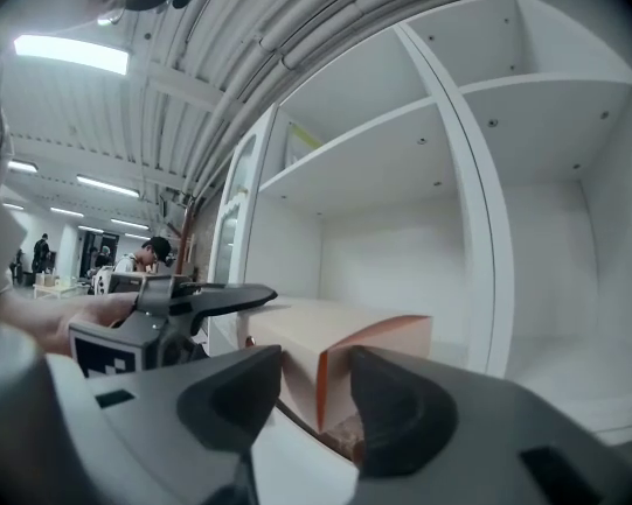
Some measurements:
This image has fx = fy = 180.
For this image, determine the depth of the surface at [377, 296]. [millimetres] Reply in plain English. The surface at [377, 296] has a depth from the camera of 400 millimetres.
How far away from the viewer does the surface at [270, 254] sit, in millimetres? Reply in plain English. Along the camera's viewing axis, the surface at [270, 254] is 417 millimetres out.
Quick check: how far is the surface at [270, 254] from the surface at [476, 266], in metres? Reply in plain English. The actual distance between the surface at [270, 254] and the surface at [476, 266] is close to 0.386 metres.
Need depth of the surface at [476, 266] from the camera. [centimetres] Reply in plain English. The z-distance from the camera to the surface at [476, 266] is 11.2 centimetres.
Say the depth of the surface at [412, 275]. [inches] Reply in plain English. The camera sees the surface at [412, 275] at a depth of 13.9 inches.
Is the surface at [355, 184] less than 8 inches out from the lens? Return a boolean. False
